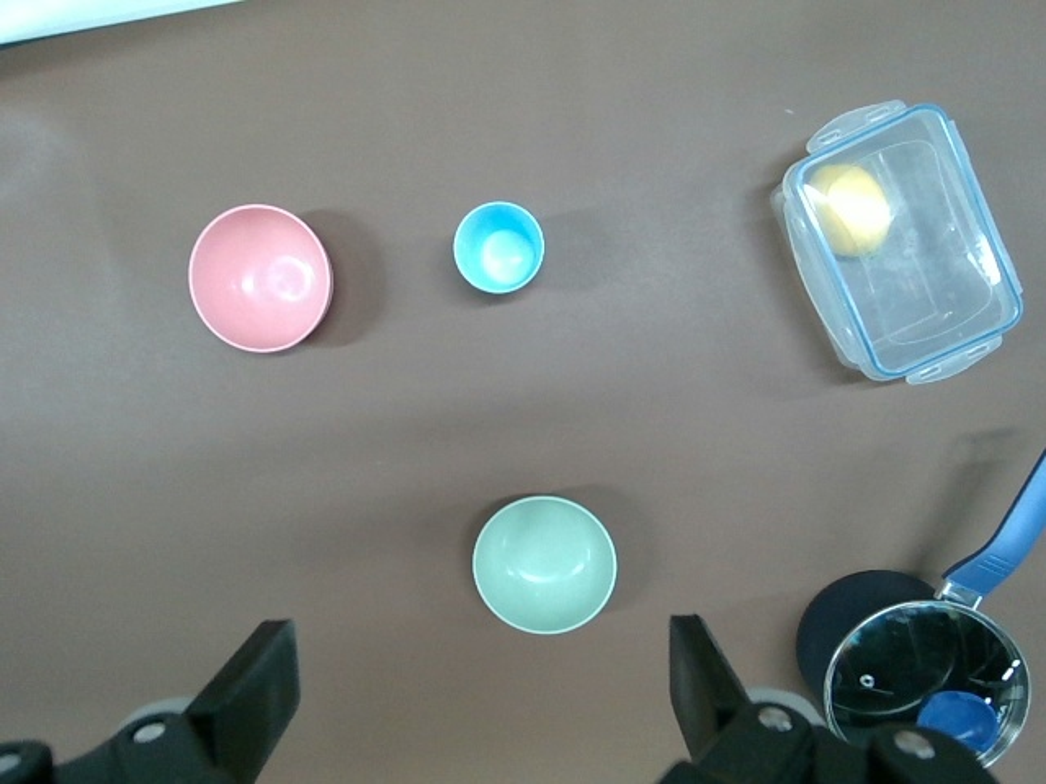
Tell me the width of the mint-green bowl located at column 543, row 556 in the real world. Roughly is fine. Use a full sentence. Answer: Edge to edge, the mint-green bowl located at column 543, row 556 spans 5 inches.
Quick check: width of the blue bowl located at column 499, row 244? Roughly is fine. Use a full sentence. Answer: In reality, the blue bowl located at column 499, row 244 is 3 inches wide.
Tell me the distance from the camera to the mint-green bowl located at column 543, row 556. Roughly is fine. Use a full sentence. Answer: The mint-green bowl located at column 543, row 556 is at a depth of 25 inches.
